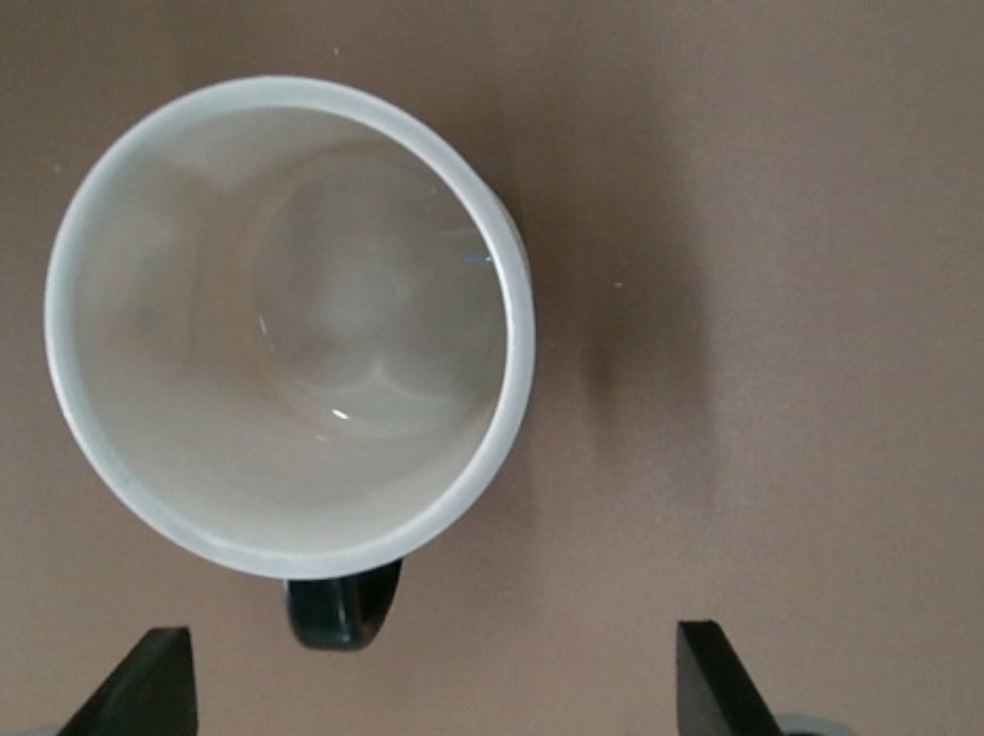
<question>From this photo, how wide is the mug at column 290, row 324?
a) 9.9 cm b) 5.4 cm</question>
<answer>a)</answer>
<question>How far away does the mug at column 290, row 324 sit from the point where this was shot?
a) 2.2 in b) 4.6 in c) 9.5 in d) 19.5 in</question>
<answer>c)</answer>
